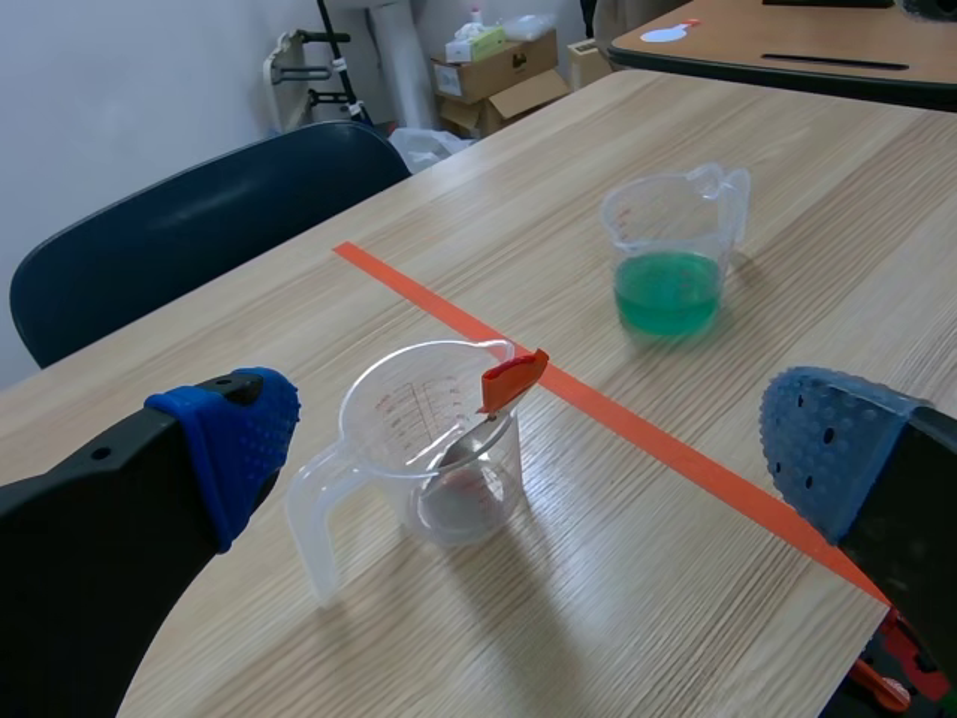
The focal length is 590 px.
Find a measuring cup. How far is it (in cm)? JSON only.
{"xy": [413, 403], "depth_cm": 34.3}
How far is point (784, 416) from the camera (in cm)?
10.1
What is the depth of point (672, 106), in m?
0.72
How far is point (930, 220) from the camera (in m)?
0.47
